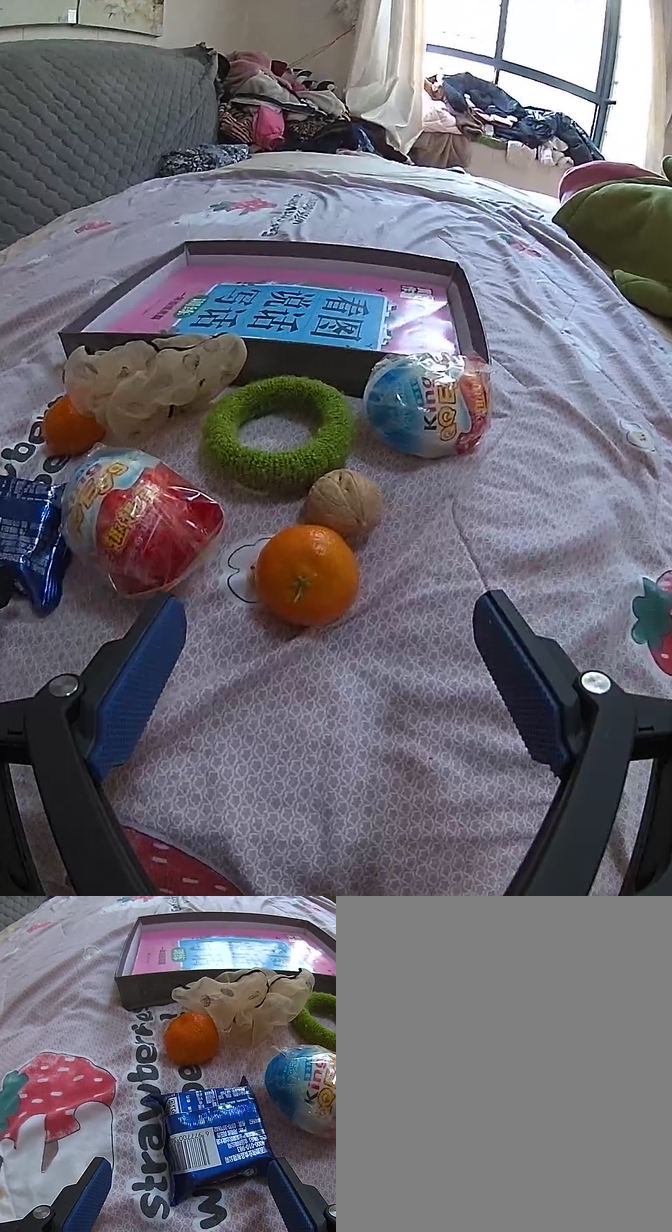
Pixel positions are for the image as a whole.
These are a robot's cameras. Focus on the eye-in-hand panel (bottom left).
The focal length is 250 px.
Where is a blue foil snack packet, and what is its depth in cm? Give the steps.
Pixel: (216, 1137)
Edge pixels: (164, 1151), (264, 1128)
Span in pixels = sqrt((264 - 164)^2 + (1151 - 1128)^2) = 103 px
Actual span: about 5.8 cm
Depth = focal length * actual span / span in pixels = 250 * 5.8 / 103 = 14.1 cm
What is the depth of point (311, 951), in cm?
30.7
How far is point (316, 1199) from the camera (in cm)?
7.8
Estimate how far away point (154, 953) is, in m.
0.294
